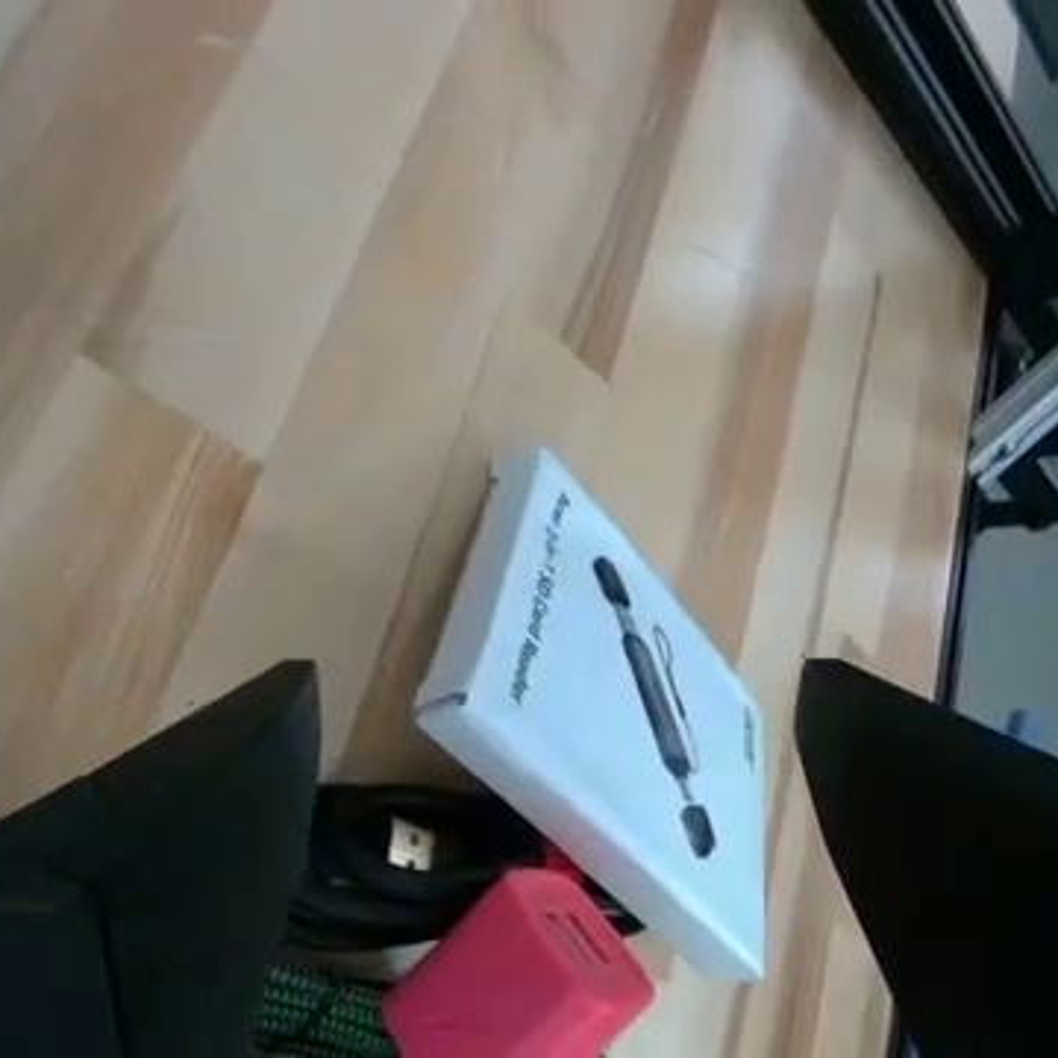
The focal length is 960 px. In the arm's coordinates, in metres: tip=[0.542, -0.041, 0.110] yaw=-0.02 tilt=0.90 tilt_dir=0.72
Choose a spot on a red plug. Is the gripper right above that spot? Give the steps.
Red plug: at (530, 985)
Spot straight below the gripper: (168, 720)
Offset right in the image: about 0.050 m
Offset up in the image: about -0.048 m
Image right, in the arm's axes = (cos(yaw), sin(yaw)) = (cos(-0.02), sin(-0.02)) = (1.000, -0.020)
Image up, in the arm's axes = (-sin(yaw), cos(yaw)) = (0.020, 1.000)
Move = offset right * image right + offset up * image up = 0.050 * (1.000, -0.020) + (-0.048) * (0.020, 1.000) = (0.049, -0.049) m
Goal = tip + move = (0.542, -0.041) + (0.049, -0.049) = (0.591, -0.090) m
Length of the move = sqrt(0.049^2 + (-0.049)^2) = 0.069 m
Lined up (within 0.02 m)? 0.069 >= 0.02, so no
